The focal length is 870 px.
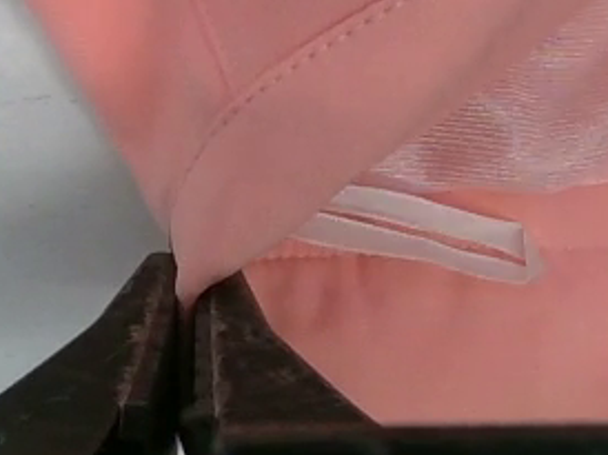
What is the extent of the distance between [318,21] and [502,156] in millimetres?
46

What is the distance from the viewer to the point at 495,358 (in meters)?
0.18

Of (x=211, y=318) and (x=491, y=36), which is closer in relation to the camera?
(x=211, y=318)

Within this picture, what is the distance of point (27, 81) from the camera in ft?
0.49

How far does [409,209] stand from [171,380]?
0.259 ft

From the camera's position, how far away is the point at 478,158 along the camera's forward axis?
174 mm

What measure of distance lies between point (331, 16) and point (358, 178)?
32 mm

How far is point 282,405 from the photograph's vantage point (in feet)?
0.28

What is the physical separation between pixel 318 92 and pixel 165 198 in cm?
3.4

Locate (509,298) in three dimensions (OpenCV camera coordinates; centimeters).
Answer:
(4.2, 1.4, 18.3)

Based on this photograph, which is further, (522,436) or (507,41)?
(507,41)

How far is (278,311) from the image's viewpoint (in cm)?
17.3

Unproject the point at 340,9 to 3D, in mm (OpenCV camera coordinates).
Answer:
(7, -40, 160)

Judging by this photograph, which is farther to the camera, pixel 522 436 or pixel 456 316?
pixel 456 316

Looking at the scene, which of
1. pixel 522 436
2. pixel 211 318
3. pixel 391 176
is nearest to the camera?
pixel 522 436

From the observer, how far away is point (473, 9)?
0.16 meters

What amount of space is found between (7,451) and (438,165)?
0.12m

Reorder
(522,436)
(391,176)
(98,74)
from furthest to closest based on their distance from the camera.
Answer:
(391,176) → (98,74) → (522,436)

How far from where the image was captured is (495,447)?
3.5cm

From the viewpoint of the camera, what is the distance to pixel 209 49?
156 mm

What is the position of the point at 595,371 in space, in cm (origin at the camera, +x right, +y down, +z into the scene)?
(5.9, 2.9, 18.4)

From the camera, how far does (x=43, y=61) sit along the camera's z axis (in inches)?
5.82

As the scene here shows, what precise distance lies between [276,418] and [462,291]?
0.345 ft
